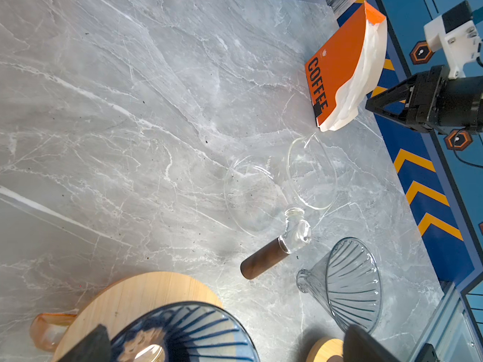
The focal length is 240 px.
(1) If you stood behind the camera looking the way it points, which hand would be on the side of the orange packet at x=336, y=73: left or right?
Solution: Right
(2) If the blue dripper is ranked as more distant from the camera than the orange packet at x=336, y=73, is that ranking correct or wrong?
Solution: Wrong
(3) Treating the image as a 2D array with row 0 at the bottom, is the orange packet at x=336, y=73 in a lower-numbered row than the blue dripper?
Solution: No
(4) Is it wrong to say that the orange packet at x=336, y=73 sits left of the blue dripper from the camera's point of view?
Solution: Yes
